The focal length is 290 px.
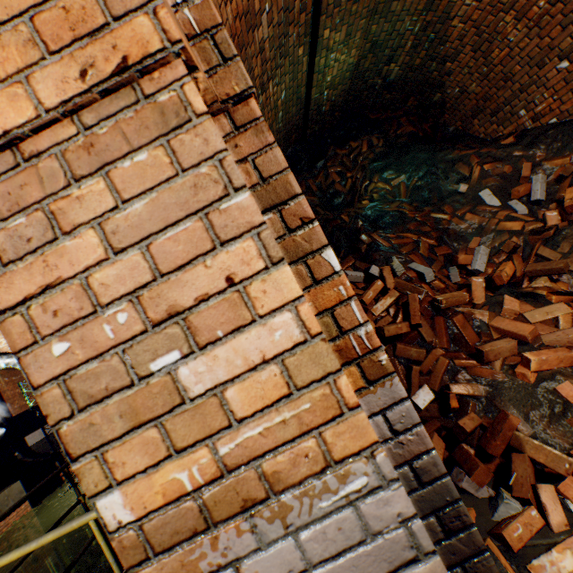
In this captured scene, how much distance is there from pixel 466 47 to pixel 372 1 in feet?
5.79

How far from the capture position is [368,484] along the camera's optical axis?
65cm

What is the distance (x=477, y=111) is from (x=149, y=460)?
6.69 metres

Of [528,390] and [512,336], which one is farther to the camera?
[512,336]

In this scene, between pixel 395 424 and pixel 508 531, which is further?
pixel 508 531

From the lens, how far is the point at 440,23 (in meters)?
4.06

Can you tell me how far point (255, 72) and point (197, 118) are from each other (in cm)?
328

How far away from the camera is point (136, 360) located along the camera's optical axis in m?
0.66

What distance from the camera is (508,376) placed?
7.39 feet

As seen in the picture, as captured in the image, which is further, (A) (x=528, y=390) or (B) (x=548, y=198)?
(B) (x=548, y=198)

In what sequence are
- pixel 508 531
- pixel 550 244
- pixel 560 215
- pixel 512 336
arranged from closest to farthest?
1. pixel 508 531
2. pixel 512 336
3. pixel 550 244
4. pixel 560 215

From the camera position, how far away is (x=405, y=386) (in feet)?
8.64

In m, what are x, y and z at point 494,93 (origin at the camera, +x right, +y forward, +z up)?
(3.34, 4.60, 3.10)

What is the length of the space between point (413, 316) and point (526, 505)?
1.44m

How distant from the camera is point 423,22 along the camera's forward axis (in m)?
4.09

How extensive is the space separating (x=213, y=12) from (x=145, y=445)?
48.1 inches

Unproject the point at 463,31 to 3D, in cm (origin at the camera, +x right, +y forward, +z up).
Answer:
(252, 408, 363)

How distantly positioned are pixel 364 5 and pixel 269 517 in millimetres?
5063

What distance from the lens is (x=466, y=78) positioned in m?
4.70

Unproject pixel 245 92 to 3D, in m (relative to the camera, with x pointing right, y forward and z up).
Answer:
(-0.13, 0.90, 0.61)

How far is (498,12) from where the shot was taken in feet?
12.1

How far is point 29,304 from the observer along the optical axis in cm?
66

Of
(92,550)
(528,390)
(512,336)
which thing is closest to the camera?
(528,390)
